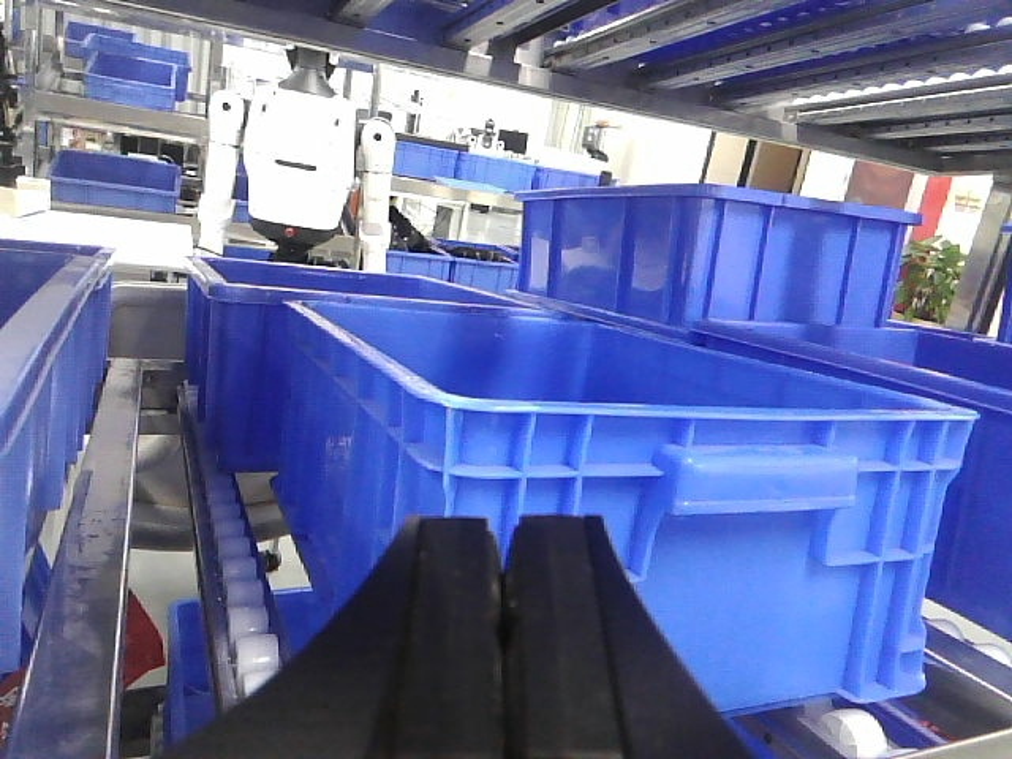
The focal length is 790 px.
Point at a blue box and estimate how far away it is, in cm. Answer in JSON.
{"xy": [666, 253], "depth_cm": 87.4}
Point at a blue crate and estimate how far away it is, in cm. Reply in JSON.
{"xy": [767, 506], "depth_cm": 35.6}
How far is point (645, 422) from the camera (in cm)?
34.3
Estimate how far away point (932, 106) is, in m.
1.131
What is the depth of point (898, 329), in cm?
95.6
